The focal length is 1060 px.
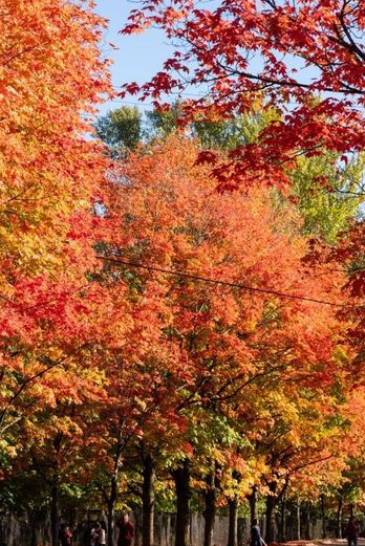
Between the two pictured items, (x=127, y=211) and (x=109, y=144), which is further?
(x=109, y=144)

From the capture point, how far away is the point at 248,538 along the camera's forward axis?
63.6m

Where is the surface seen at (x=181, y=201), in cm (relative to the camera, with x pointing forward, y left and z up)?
(3393, 2, 226)

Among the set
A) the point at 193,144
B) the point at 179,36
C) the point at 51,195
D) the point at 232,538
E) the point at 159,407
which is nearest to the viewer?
the point at 179,36

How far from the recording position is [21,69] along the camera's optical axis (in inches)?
518

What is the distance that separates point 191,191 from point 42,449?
9634 mm

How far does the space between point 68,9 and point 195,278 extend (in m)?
16.3

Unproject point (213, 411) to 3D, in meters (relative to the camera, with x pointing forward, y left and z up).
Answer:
(37.18, -1.09, -4.86)

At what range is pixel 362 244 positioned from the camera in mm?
13418

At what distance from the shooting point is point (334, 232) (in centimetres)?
4728

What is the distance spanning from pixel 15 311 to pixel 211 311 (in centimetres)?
1288

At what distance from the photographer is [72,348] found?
2505 centimetres

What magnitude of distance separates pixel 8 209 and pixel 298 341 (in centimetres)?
2097

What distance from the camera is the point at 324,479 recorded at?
62678mm

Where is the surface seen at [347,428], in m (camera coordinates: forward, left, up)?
(52.82, -8.24, -7.74)

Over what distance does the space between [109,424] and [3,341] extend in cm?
944

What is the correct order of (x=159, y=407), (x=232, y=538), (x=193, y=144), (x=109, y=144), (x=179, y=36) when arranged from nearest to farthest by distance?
(x=179, y=36)
(x=159, y=407)
(x=193, y=144)
(x=232, y=538)
(x=109, y=144)

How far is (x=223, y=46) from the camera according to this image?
1245 centimetres

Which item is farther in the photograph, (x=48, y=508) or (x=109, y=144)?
(x=109, y=144)

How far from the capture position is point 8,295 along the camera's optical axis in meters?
19.3

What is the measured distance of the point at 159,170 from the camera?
3463cm

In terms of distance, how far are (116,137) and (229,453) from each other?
106ft

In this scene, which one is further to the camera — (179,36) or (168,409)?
(168,409)
